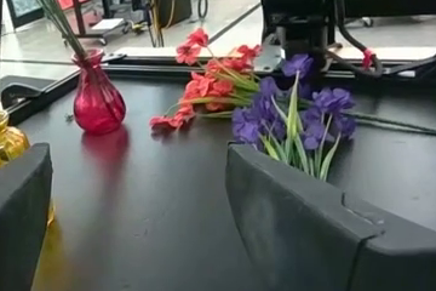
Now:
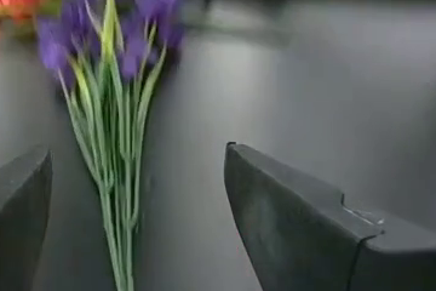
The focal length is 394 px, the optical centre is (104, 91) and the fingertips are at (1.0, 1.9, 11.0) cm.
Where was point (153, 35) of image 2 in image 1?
[329, 123]
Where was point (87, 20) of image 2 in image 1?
[274, 108]
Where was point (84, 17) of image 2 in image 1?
[271, 107]
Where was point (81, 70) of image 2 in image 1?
[270, 143]
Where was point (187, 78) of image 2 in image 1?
[360, 156]
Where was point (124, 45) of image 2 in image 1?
[304, 129]
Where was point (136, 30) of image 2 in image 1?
[314, 119]
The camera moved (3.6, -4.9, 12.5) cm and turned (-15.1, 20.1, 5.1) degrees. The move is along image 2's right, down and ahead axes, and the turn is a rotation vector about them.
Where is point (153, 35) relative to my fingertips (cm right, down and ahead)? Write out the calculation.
In image 1: (329, 123)
Lens distortion: small
With the camera's turn undone = (329, 123) rotated by (15.1, -20.1, -5.1) degrees = (170, 7)
Shift in y = 7 − 35 = -28 px
Pixels from centre = 7 − 91 = -84 px
Depth = (focal length × move down − pixels from centre × move ahead) / shift = (394 × (-4.9) − (-84) × 12.5) / (-28) = (-1930.6 − (-1050)) / (-28) = -880.6 / (-28) = 31.4 cm
Right of the camera = (x − centre x) × depth / focal length = (153 − 104) × 31.4 / 394 = 3.9 cm
Down from the camera = (y − centre y) × depth / focal length = (35 − 91) × 31.4 / 394 = -4.5 cm
From the fingertips = (right, down, depth) − fingertips = (3.9, -4.5, 31.4) − (1.0, 1.9, 11.0) = (2.9, -6.4, 20.4) cm
Between the fingers? no
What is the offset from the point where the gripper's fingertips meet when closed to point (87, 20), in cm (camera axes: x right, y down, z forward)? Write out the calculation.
In image 1: (274, 108)
Lens distortion: small
With the camera's turn undone = (274, 108) rotated by (15.1, -20.1, -5.1) degrees = (124, -4)
Shift in x = 124 − 87 = 37 px
Pixels from centre = 124 − 104 = 20 px
Depth = (focal length × move right − pixels from centre × move ahead) / shift = (394 × 3.6 − 20 × 12.5) / 37 = (1418.4 − 250) / 37 = 1168.4 / 37 = 31.6 cm
Right of the camera = (x − centre x) × depth / focal length = (87 − 104) × 31.6 / 394 = -1.4 cm
Down from the camera = (y − centre y) × depth / focal length = (20 − 91) × 31.6 / 394 = -5.7 cm
From the fingertips = (right, down, depth) − fingertips = (-1.4, -5.7, 31.6) − (1.0, 1.9, 11.0) = (-2.4, -7.6, 20.6) cm
Between the fingers? no
